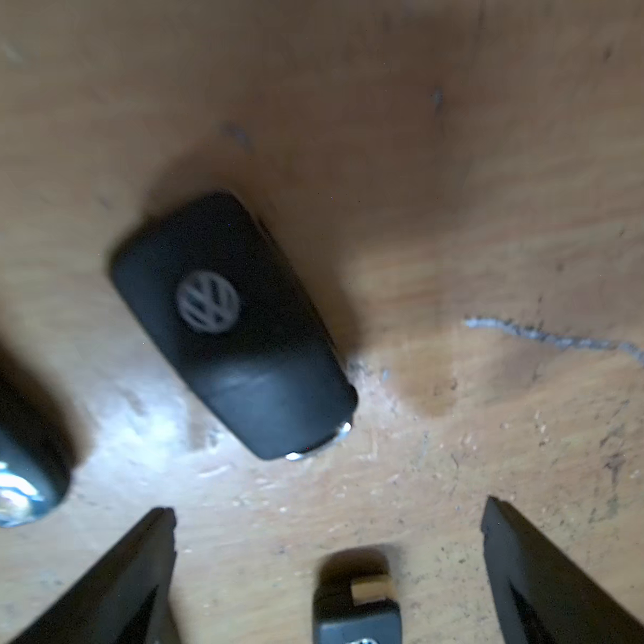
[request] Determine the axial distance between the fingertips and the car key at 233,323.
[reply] 0.005m
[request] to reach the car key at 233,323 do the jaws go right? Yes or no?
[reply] No
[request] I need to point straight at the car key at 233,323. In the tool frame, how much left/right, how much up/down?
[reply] 0.019m to the left and 0.053m up
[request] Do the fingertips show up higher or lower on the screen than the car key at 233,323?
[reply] Lower
